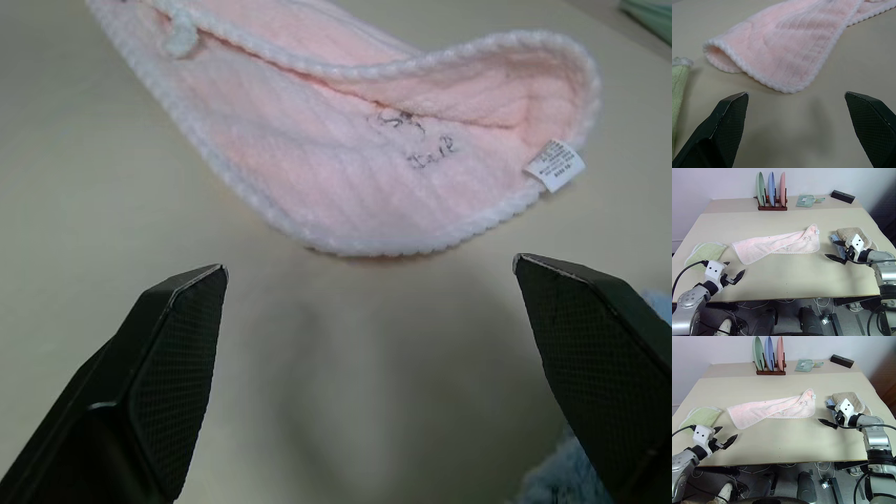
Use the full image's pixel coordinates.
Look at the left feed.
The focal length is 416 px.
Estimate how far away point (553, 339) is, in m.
0.09
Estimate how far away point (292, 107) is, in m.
0.22
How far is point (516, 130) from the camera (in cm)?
22.4
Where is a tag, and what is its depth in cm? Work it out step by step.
Position in the image: (553, 164)
Endpoints: (540, 182), (571, 149)
Size in the image = sqrt((571 - 540)**2 + (182 - 149)**2) = 45 px
True size ~ 2.3 cm
Depth = focal length * true size / size in the image = 416 * 2.3 / 45 = 21.3 cm
